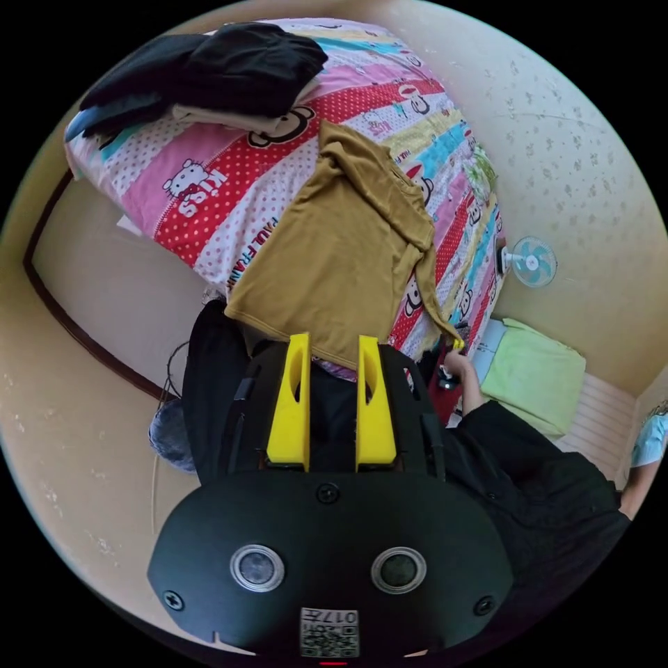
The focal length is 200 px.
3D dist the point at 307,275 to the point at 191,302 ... 721 mm
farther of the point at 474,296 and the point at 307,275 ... the point at 474,296
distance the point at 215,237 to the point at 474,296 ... 1232 mm
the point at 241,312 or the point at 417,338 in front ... the point at 241,312
